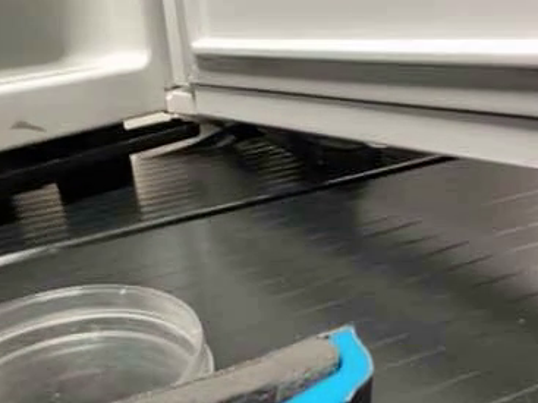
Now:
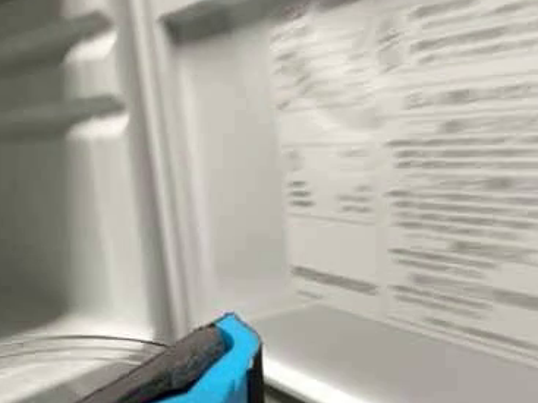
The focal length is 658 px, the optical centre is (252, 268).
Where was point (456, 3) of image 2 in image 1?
out of view
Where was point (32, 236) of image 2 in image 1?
out of view
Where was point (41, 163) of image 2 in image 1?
out of view
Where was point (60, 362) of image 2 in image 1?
[66, 73]
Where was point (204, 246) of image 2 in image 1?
out of view
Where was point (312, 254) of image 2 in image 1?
out of view
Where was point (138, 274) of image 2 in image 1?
out of view
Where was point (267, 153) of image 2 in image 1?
out of view
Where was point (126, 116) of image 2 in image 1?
out of view
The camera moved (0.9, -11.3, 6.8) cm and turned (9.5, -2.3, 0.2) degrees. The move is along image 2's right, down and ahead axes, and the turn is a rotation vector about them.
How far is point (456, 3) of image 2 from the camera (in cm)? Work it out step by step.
Same point in image 1: out of view, so can't triangulate
Depth ≈ 19.5 cm
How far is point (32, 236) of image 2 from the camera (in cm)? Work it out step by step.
Same point in image 1: out of view, so can't triangulate
Depth ≈ 51.1 cm
